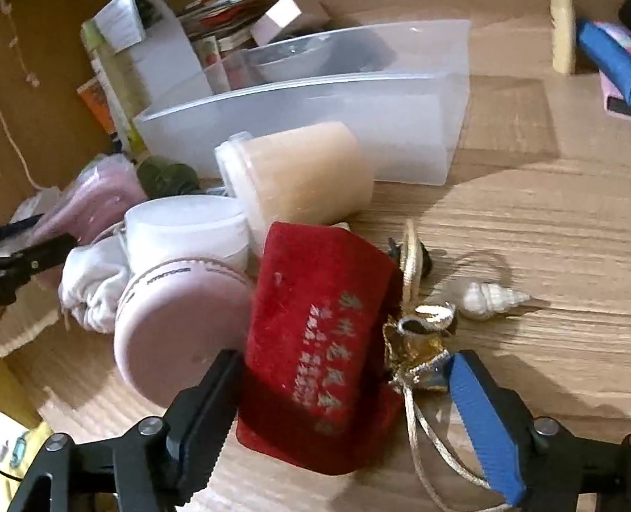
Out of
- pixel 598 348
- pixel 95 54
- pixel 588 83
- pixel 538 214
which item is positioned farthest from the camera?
pixel 95 54

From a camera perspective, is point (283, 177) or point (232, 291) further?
point (283, 177)

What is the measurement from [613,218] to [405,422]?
155 mm

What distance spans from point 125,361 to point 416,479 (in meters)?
0.112

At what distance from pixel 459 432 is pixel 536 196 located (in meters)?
0.138

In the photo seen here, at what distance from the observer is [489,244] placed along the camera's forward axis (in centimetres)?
15.6

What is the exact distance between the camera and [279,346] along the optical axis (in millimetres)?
102

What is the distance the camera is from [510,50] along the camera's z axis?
0.319 metres

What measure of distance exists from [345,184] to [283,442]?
0.374 ft

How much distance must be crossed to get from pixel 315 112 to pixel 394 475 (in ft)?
0.602

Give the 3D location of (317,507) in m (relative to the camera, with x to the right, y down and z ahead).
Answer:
(-0.001, 0.086, 0.098)

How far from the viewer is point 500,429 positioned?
0.215 ft

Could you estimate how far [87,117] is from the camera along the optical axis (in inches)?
17.05

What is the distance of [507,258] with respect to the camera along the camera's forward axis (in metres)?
0.147

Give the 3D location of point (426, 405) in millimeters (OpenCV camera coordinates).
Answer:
(39, 54, 114)

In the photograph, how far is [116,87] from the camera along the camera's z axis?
0.378 meters

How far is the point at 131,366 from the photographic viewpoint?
0.383 feet

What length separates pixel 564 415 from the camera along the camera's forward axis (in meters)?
0.091

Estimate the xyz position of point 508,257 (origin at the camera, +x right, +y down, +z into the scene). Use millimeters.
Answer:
(90, 0, 147)

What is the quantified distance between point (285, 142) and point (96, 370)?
6.74 inches

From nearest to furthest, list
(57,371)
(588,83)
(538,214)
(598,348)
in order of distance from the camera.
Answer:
1. (598,348)
2. (538,214)
3. (57,371)
4. (588,83)

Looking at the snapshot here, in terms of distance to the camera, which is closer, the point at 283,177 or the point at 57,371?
the point at 283,177

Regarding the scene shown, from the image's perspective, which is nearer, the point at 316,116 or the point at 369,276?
the point at 369,276
